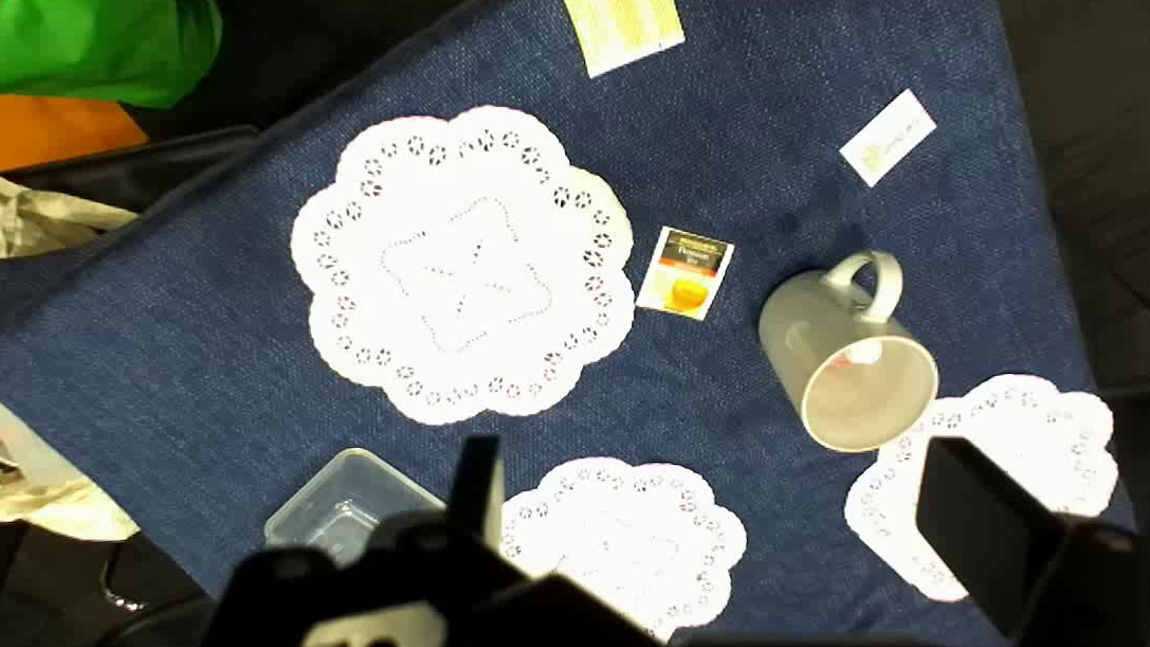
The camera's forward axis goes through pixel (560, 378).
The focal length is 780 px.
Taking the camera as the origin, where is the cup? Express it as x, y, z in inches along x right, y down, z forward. (6.5, -1.3, 21.1)
